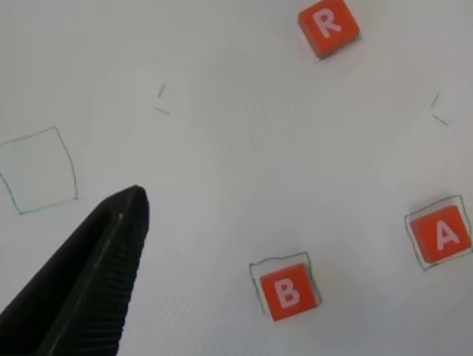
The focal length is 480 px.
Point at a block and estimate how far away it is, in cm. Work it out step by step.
Pixel: (327, 23)
Edge pixels: (316, 3), (342, 48)
Span in the image = sqrt((342 - 316)**2 + (48 - 3)**2) = 52 px
Physical span ~ 3.3 cm
Distance from the camera = focal length * physical span / span in the image = 480 * 3.3 / 52 = 30.5 cm
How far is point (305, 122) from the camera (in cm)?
32.3
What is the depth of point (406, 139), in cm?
32.5
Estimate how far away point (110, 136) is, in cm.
31.8
